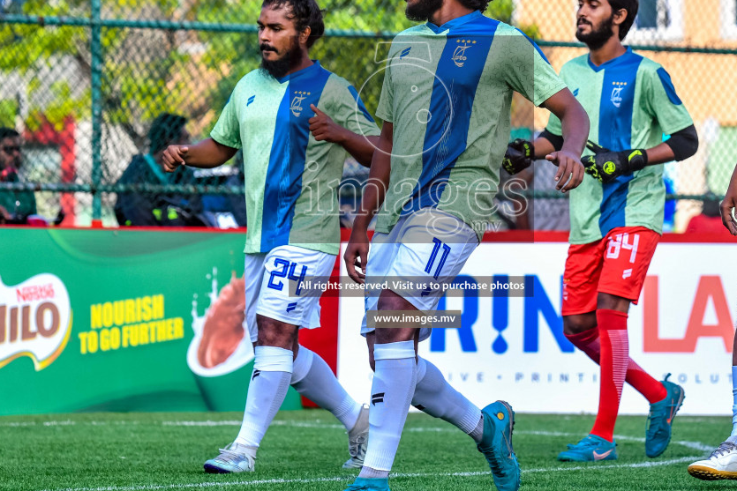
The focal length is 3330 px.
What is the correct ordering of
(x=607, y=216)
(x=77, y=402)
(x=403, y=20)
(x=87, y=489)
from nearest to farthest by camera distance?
(x=87, y=489) < (x=607, y=216) < (x=77, y=402) < (x=403, y=20)

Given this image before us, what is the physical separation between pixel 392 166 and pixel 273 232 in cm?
276

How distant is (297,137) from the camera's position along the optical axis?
14280 millimetres

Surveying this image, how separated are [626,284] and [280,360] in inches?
94.7

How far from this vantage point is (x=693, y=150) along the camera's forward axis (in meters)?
16.0

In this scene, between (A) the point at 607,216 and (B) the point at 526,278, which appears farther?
(B) the point at 526,278

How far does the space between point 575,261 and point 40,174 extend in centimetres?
626

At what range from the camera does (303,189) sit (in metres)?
14.2

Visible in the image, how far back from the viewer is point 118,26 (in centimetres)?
2197

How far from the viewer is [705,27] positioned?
88.2 ft

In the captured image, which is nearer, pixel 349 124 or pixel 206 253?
pixel 349 124

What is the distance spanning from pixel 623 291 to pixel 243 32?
7.13 metres

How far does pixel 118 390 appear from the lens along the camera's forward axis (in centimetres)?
2144

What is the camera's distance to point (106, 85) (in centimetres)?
2238

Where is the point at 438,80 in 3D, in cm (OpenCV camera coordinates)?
(23, -55, 1113)

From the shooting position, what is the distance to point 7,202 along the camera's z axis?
21515 mm

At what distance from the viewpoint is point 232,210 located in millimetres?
22873

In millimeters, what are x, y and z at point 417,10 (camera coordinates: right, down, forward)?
(169, -805, 11353)

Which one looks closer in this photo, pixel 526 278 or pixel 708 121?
pixel 526 278

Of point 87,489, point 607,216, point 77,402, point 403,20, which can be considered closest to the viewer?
point 87,489

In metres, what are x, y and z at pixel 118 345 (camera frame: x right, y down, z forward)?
(-1.60, 0.65, 21.40)

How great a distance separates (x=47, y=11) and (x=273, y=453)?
24.9ft

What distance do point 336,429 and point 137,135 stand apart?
4222mm
